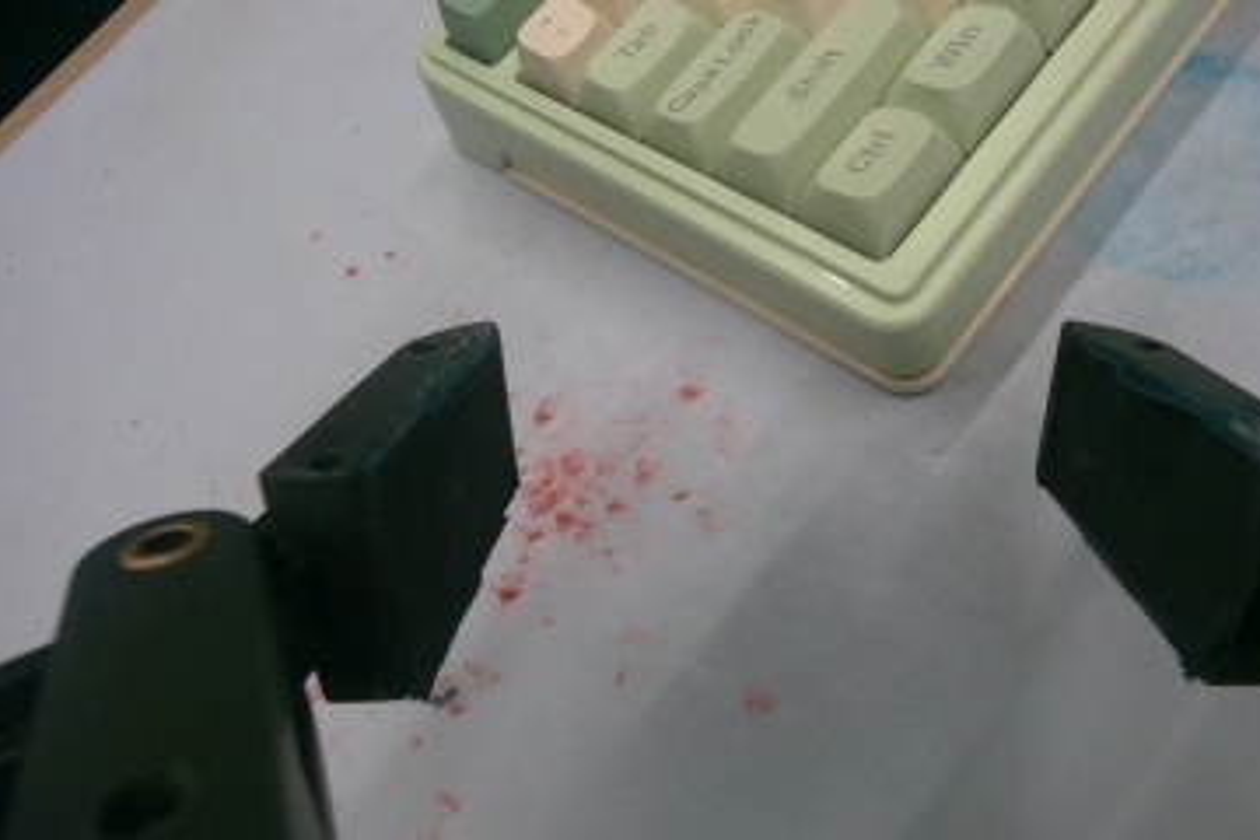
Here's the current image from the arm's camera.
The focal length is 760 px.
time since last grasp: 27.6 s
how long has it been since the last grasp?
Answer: 27.6 s
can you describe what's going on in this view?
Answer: two dark gripper jaws are held open over a whitish surface that has a bunch of red marks scattered on it. the corner of a light green keyboard sits at the top, and there's a faint blue stain off to the right. nothing is being held between the jaws.
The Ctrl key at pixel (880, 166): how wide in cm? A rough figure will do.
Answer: about 2 cm
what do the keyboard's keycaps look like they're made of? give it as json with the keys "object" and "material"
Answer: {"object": "keycaps", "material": "plastic"}
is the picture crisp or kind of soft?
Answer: kind of soft and grainy
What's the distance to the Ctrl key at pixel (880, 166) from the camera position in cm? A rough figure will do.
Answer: about 12 cm
